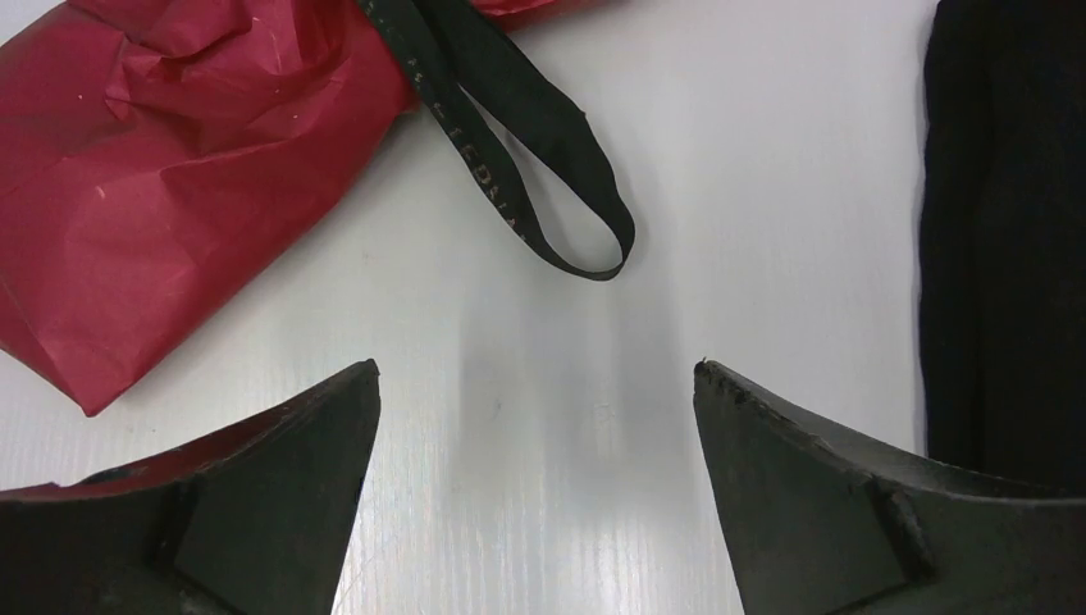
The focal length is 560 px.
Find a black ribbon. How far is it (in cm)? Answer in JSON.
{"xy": [457, 57], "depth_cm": 18.5}
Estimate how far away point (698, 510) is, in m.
0.20
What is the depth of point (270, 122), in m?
0.18
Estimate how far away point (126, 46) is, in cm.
17.8
